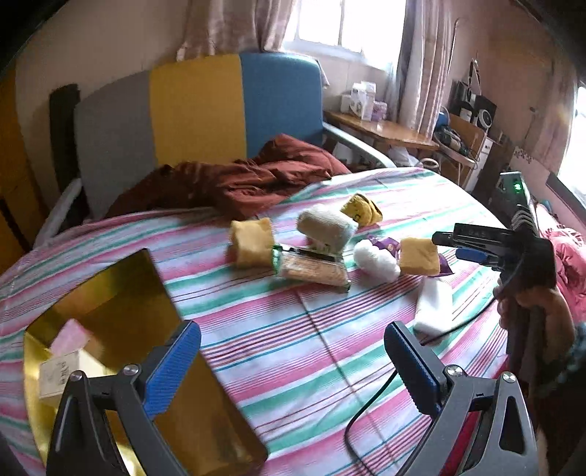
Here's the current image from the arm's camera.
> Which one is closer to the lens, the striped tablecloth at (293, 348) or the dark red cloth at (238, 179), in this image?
The striped tablecloth
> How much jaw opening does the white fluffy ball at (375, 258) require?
Approx. 0.04 metres
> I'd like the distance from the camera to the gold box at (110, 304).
Approx. 0.24 metres
